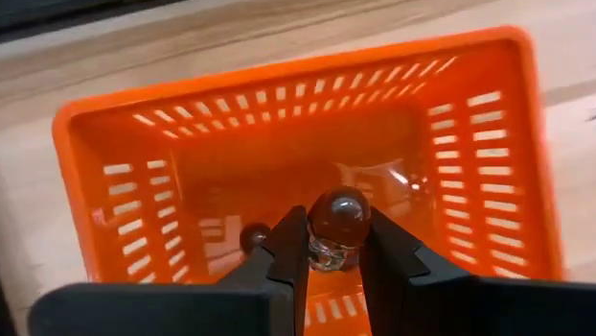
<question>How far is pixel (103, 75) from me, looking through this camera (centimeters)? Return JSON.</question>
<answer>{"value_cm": 14.3}</answer>
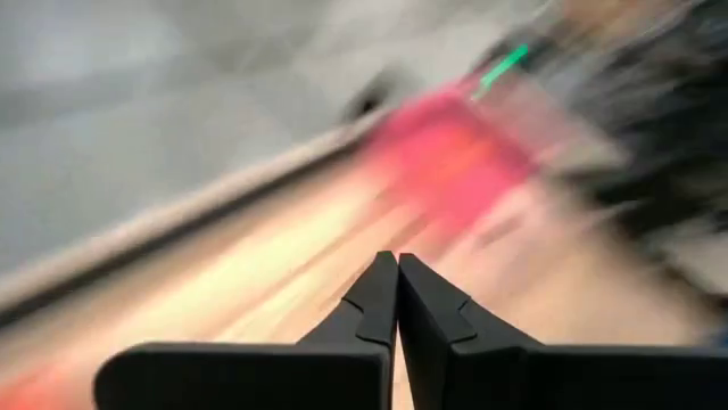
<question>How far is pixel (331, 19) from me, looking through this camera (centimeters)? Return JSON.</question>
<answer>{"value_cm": 282.7}</answer>
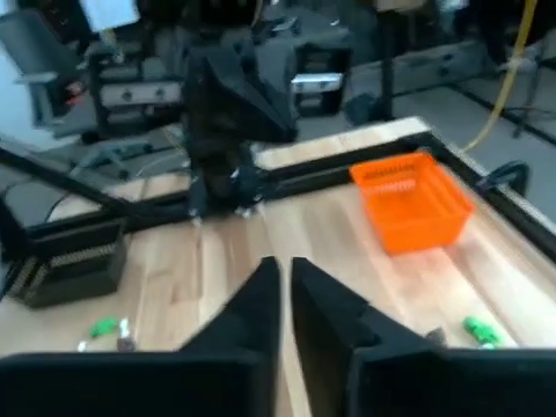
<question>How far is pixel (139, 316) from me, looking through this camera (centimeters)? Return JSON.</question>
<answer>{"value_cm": 47.1}</answer>
